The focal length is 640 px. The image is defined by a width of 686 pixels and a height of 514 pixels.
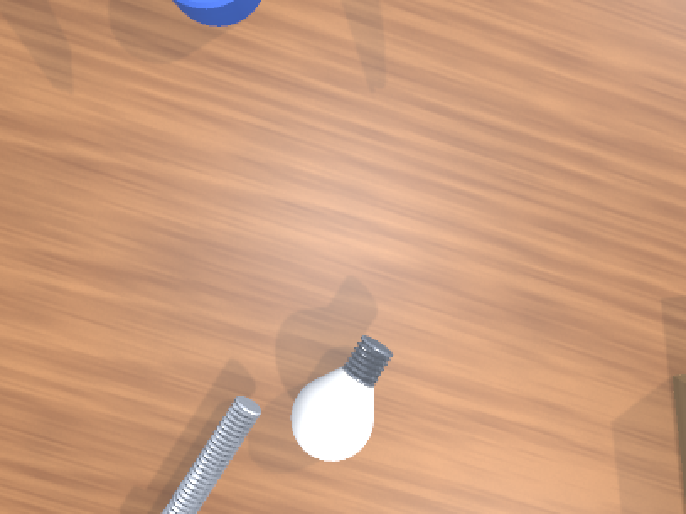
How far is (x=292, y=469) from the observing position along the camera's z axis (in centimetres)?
22.0

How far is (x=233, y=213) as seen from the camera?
211mm

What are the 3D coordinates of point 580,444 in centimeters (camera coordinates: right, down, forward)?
(8.2, 6.4, 21.9)

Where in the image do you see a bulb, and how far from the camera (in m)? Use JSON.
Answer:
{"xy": [341, 405], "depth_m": 0.193}

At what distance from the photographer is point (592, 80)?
0.207 meters

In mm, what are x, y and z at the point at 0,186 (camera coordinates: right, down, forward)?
(-110, -23, 210)

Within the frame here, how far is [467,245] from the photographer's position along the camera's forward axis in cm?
21.2

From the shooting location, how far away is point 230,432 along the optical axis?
0.677ft

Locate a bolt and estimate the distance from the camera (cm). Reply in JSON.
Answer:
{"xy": [192, 492], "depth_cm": 20.8}

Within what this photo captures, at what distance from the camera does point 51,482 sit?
22.0 cm

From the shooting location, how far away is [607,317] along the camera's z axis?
0.704ft

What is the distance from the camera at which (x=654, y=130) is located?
0.684 ft
